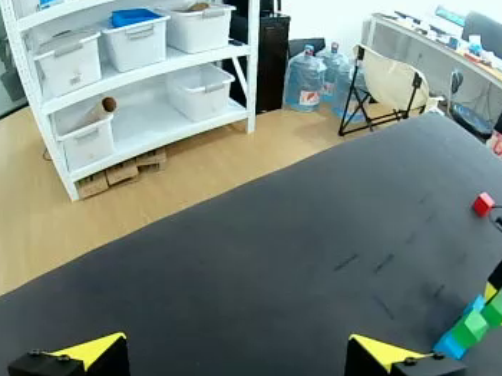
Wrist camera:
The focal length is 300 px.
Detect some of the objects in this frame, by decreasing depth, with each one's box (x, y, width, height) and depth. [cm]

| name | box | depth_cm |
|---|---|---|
| large water bottle | [284, 44, 42, 68] | 178.6 |
| white metal shelf | [69, 100, 179, 82] | 155.3 |
| white plastic bin | [166, 65, 68, 57] | 147.7 |
| white plastic bin | [56, 113, 59, 58] | 130.1 |
| beige folding chair | [338, 44, 92, 92] | 129.3 |
| white plastic bin | [158, 4, 77, 49] | 121.4 |
| white metal shelf | [42, 44, 208, 72] | 112.3 |
| white plastic bin | [102, 16, 66, 56] | 108.3 |
| white plastic bin | [34, 30, 68, 66] | 96.3 |
| red cube | [472, 192, 23, 25] | 41.1 |
| green cube | [452, 311, 37, 38] | 23.9 |

